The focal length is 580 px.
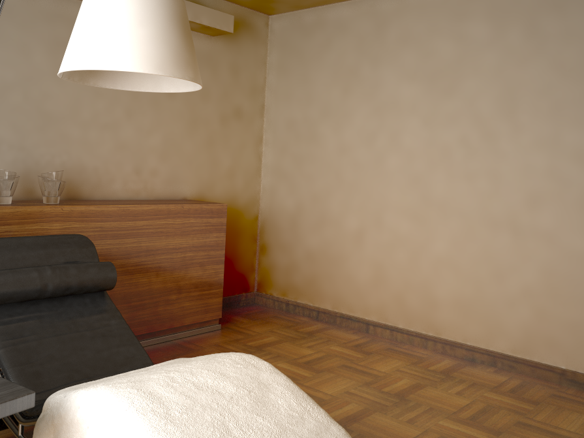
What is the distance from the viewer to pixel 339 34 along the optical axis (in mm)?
4368

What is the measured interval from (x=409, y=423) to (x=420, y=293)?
1.34 meters

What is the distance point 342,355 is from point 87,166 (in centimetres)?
205

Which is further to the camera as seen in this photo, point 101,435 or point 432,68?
point 432,68

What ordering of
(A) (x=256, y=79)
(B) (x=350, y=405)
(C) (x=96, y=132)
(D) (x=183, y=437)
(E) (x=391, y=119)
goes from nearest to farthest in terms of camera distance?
(D) (x=183, y=437) < (B) (x=350, y=405) < (C) (x=96, y=132) < (E) (x=391, y=119) < (A) (x=256, y=79)

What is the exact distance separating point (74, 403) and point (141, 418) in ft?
0.94

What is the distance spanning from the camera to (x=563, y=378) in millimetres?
3418

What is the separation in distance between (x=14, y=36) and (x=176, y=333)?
210 cm

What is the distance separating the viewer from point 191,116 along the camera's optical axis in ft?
14.2

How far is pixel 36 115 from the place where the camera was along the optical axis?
343cm

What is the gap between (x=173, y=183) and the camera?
4250 millimetres

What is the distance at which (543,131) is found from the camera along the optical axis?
343cm

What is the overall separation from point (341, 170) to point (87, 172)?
1.84 meters

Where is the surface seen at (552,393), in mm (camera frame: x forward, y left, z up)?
(3279, -1434, -959)

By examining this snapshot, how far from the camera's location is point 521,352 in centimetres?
357

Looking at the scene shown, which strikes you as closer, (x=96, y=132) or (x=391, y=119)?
(x=96, y=132)

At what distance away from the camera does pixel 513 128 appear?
3541 mm

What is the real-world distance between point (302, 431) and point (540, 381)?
2.29 m

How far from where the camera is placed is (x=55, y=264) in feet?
7.98

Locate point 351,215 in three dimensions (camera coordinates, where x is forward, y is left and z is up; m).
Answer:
(4.35, -0.45, 0.03)

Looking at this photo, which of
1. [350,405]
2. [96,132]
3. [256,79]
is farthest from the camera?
[256,79]

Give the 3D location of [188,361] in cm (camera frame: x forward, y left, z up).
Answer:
(201, 36, -49)
